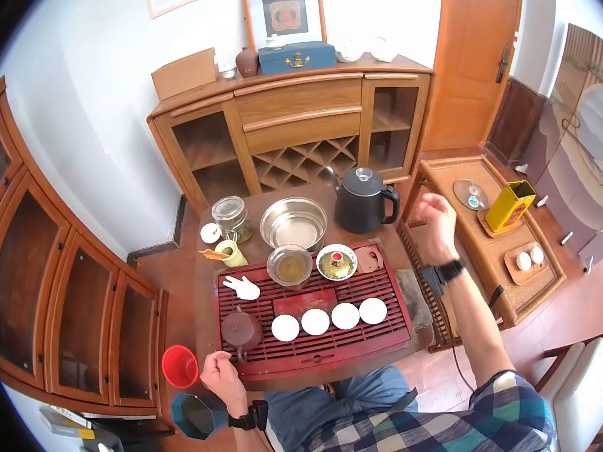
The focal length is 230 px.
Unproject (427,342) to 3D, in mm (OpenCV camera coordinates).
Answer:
(294, 282, 445)

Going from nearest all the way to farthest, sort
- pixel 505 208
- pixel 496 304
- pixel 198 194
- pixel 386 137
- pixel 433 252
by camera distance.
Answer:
1. pixel 433 252
2. pixel 496 304
3. pixel 505 208
4. pixel 198 194
5. pixel 386 137

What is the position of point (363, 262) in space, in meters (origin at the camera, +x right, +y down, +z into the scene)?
(0.143, 0.086, 0.520)

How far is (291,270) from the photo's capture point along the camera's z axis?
45.3 centimetres

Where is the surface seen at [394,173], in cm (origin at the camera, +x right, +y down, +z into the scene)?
(58.6, -33.4, 137.0)

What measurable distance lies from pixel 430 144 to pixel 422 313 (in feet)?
5.583

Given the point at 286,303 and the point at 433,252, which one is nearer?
the point at 433,252

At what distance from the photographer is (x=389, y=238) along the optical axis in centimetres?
63.3

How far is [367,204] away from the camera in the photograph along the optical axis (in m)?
0.571

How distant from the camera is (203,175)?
4.553 ft

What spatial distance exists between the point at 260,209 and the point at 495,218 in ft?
2.585

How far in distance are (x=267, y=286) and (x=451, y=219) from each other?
421mm

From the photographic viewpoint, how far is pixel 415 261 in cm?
99.1

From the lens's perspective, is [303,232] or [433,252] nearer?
[433,252]

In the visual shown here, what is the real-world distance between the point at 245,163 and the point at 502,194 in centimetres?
109.4

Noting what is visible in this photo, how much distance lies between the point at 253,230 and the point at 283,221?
103 millimetres

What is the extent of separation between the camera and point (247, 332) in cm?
40.6

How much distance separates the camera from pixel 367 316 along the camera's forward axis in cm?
41.2

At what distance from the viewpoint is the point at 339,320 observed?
1.368 feet

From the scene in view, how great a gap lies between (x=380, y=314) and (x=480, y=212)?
568 mm

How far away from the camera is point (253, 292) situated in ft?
1.623

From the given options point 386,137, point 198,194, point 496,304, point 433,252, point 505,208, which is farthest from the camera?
point 386,137

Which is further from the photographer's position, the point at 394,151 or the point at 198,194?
the point at 394,151
